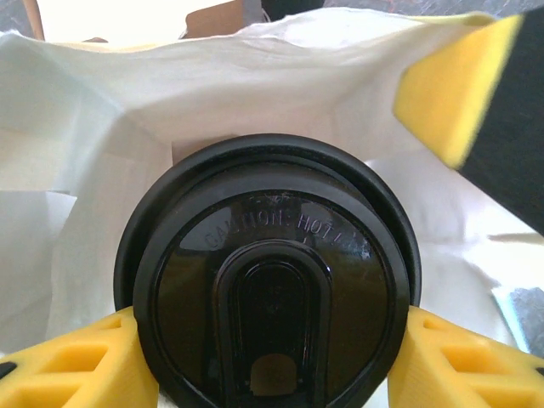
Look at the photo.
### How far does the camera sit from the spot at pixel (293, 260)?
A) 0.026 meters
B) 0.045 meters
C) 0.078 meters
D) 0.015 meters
C

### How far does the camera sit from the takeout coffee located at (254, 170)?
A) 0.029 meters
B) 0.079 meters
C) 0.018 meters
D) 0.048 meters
B

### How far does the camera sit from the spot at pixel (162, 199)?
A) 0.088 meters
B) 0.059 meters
A

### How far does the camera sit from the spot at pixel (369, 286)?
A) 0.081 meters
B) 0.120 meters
A

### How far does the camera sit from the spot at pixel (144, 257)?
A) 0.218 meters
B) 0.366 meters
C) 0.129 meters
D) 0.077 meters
D

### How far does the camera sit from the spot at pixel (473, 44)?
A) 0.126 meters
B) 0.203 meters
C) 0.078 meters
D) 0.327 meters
C

